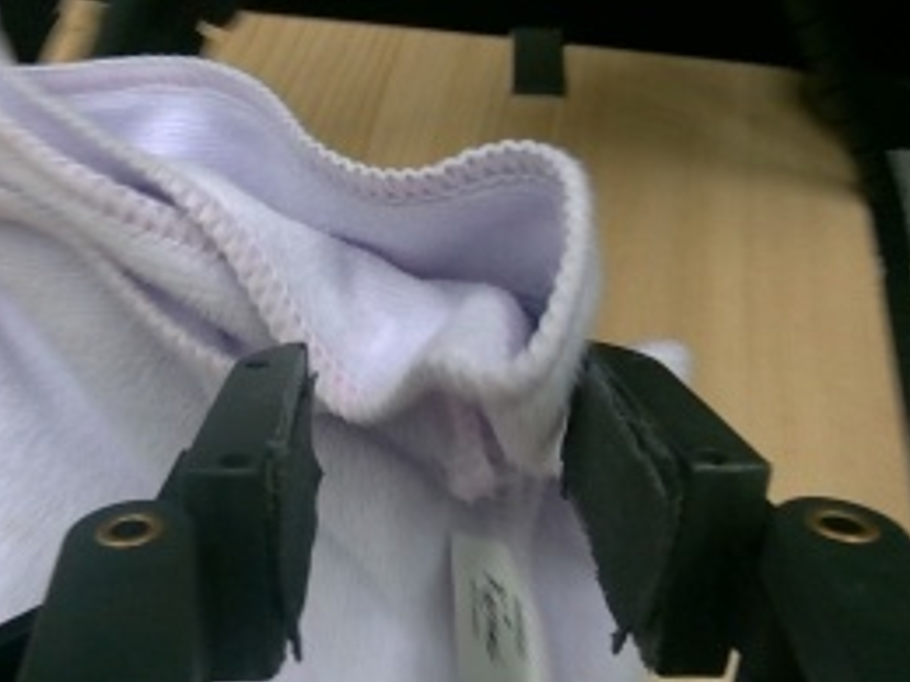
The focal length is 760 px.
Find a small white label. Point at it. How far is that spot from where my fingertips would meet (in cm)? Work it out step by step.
Where the fingertips would meet: at (456, 430), depth: about 11.2 cm
Small white label: at (495, 624), depth: about 16.6 cm
Forward = object depth - fingertip depth = 16.6 - 11.2 = 5.4 cm
Right of the fingertips: about 1.3 cm
Down from the fingertips: about 4.3 cm
Straight-line distance = sqrt(forward^2 + right^2 + down^2) = sqrt(5.4^2 + 1.3^2 + 4.3^2) = 7.0 cm
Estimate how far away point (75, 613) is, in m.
0.062
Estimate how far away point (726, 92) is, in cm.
30.3
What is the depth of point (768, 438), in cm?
21.2
